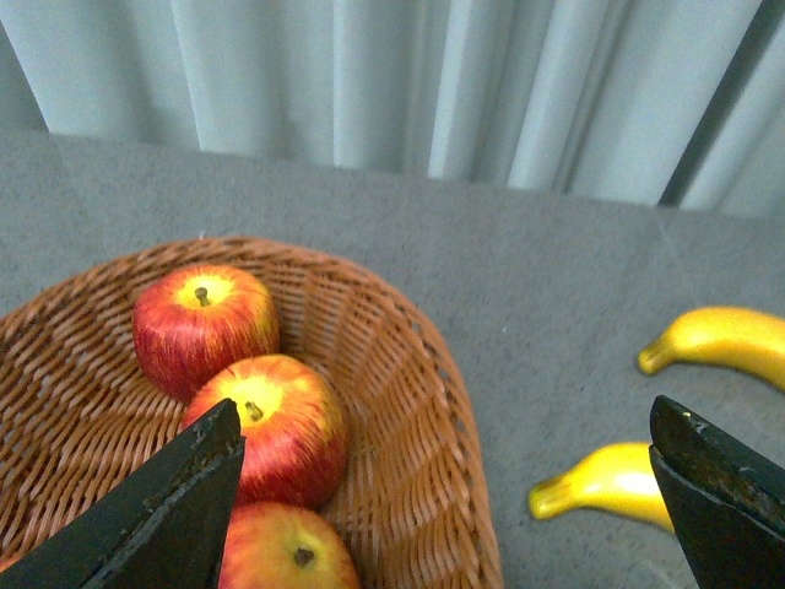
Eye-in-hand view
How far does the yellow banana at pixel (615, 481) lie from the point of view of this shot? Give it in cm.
24.5 centimeters
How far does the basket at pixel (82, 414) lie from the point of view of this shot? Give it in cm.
26.1 centimeters
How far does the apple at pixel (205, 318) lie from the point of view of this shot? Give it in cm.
23.1 centimeters
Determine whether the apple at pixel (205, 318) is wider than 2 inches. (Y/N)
Y
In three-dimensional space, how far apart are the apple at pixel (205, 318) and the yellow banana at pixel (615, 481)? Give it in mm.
218 millimeters
